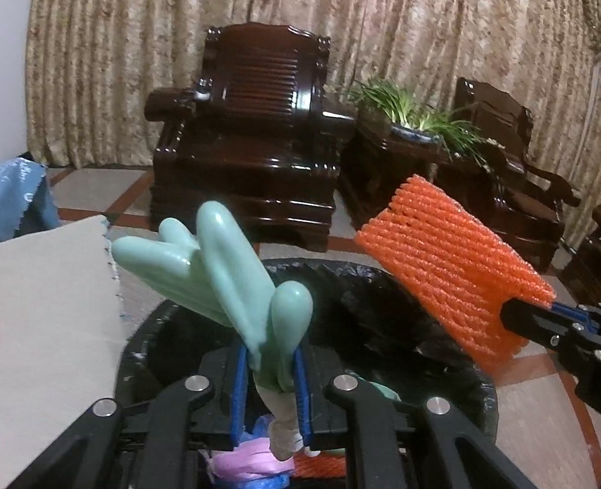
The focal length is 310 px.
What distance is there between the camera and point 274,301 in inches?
3.82

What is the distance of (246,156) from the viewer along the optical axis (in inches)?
47.38

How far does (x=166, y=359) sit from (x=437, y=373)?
0.27 meters

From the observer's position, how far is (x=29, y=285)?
0.896 ft

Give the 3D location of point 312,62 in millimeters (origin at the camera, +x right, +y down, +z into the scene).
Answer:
(87, -996, 1455)

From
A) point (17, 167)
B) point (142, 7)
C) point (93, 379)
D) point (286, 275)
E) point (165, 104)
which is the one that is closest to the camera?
point (93, 379)

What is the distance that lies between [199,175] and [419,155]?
100.1cm

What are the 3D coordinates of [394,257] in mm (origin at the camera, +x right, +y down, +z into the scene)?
(59, 8, 185)

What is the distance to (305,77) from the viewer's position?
1.50 m

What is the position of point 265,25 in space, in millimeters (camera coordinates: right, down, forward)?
(-165, -1244, 1389)

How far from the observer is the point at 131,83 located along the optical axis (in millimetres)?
1575

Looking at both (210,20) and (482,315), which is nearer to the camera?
(482,315)

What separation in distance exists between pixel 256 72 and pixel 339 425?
5.707 feet

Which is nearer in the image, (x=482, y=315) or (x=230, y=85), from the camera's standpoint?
(x=482, y=315)

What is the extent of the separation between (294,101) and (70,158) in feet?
5.56

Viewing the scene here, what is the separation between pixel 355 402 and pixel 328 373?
0.057ft

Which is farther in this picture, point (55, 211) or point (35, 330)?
point (55, 211)

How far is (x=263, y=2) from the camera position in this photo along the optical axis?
1.34 m

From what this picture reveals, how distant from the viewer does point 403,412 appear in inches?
2.80

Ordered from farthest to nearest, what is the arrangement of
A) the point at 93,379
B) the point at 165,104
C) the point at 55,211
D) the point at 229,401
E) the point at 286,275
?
the point at 165,104, the point at 55,211, the point at 286,275, the point at 93,379, the point at 229,401

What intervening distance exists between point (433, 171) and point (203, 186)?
1540 millimetres

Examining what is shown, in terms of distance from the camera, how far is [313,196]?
1.22m

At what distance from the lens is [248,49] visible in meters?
1.42
